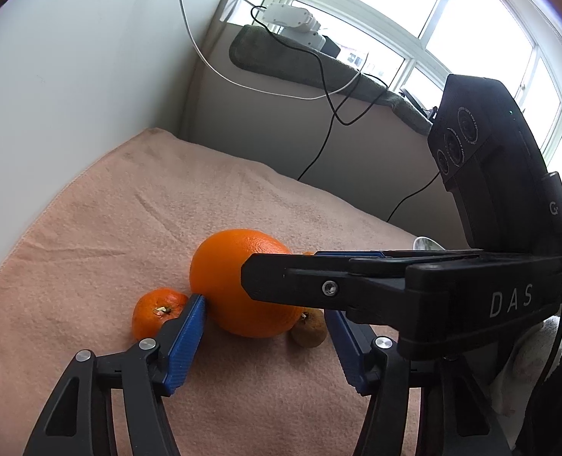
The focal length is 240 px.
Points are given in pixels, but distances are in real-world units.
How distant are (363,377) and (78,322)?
151mm

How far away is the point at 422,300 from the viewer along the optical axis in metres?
0.042

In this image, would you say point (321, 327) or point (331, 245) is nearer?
point (321, 327)

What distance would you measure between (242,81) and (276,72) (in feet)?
0.207

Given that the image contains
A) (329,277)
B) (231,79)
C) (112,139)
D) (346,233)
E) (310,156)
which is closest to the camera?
(329,277)

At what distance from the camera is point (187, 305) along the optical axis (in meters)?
0.102

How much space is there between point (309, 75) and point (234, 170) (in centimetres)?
23.4

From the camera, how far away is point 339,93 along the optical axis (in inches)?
14.21

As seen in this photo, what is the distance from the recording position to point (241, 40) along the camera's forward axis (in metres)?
0.300

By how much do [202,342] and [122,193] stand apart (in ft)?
0.493

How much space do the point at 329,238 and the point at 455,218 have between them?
1.662 feet

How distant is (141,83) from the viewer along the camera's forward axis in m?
0.199

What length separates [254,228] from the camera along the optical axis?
22.0 centimetres

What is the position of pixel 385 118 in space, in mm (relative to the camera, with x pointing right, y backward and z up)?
(203, -383, 212)

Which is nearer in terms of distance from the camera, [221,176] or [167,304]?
[167,304]

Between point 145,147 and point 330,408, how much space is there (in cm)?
31.9

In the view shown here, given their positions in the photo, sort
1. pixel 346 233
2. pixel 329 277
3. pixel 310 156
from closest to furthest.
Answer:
pixel 329 277 → pixel 346 233 → pixel 310 156

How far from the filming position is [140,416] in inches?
1.45

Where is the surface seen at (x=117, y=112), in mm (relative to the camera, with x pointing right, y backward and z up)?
(-170, -181, 126)

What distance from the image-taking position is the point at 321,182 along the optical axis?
47.1 centimetres

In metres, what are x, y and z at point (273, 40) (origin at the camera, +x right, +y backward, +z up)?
(-0.007, -0.305, 0.321)

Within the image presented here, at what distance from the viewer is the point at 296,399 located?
0.392 feet
